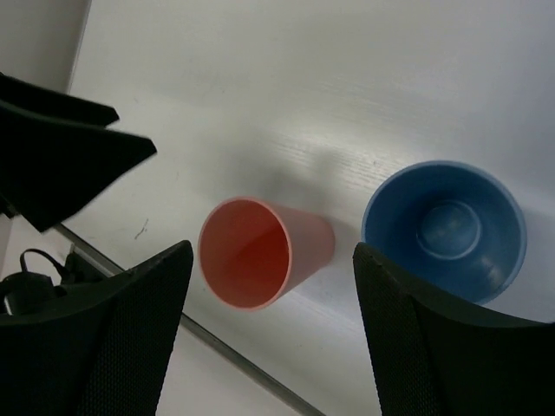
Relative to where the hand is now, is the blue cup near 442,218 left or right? right
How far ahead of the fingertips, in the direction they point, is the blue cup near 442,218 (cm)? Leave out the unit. 10.8
